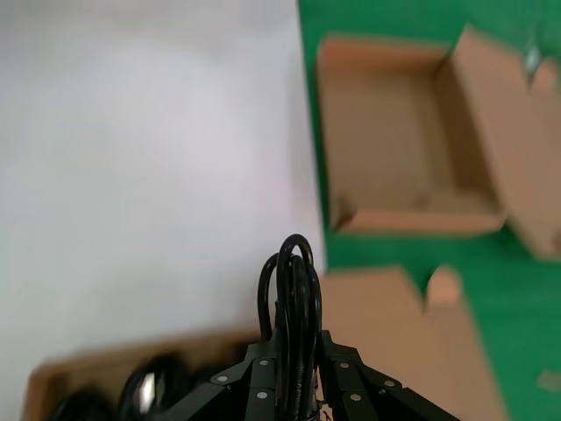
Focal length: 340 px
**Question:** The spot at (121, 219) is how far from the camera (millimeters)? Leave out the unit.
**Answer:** 340

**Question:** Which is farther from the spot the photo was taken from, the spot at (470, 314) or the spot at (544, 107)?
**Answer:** spot at (544, 107)

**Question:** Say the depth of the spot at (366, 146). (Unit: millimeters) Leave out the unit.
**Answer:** 437

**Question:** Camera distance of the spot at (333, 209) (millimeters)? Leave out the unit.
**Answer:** 367

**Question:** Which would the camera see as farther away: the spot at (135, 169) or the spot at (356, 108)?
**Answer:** spot at (356, 108)

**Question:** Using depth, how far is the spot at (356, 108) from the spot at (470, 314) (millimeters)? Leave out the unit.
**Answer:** 286

